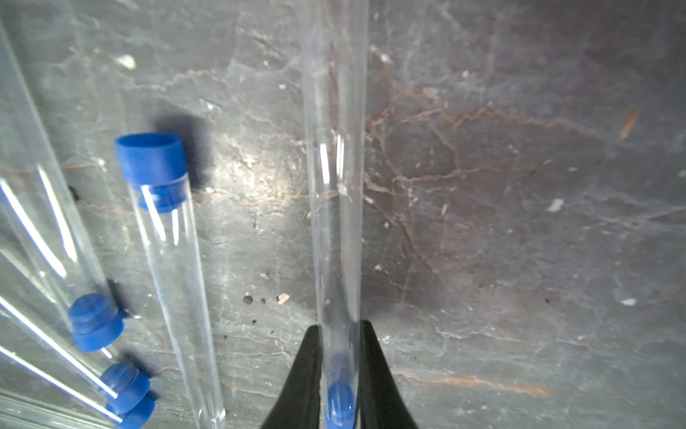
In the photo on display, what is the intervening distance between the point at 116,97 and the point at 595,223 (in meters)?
0.155

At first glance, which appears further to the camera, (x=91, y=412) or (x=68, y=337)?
(x=91, y=412)

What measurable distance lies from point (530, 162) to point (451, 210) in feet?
0.082

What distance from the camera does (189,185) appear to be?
0.271 ft

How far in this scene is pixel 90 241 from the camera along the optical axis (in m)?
0.096

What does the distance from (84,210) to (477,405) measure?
19.7 centimetres

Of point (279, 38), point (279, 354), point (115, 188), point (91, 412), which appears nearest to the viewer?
point (279, 38)

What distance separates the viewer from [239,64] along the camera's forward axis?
0.216 feet

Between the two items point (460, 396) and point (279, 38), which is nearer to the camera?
point (279, 38)

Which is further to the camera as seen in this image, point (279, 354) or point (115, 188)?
point (279, 354)

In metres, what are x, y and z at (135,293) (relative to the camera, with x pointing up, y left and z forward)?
(-0.036, 0.091, 0.108)

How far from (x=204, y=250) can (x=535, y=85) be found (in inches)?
4.66

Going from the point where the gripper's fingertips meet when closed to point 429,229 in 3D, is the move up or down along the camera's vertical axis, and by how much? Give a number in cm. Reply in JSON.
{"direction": "up", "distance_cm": 4.4}

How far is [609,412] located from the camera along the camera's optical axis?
12.0 centimetres

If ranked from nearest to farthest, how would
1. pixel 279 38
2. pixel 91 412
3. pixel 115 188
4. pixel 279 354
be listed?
pixel 279 38, pixel 115 188, pixel 279 354, pixel 91 412

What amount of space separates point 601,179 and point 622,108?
1.9cm

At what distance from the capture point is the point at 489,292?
0.306 ft

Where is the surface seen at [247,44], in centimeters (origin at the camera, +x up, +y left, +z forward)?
(4.1, 2.4, 6.4)

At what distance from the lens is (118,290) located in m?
0.108

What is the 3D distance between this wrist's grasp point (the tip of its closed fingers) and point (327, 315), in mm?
11

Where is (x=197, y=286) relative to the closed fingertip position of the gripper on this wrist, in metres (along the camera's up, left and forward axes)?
(0.020, 0.059, 0.004)

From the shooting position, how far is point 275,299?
10.2cm

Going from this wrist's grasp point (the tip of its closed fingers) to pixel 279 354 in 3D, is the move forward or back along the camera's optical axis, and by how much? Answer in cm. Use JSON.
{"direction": "forward", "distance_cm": 2.3}

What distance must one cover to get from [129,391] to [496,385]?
0.186 metres

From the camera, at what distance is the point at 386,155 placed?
73 millimetres

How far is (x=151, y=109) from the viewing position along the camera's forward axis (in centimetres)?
7.3

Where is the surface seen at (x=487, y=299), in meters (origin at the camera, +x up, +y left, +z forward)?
(-0.034, -0.059, 0.095)
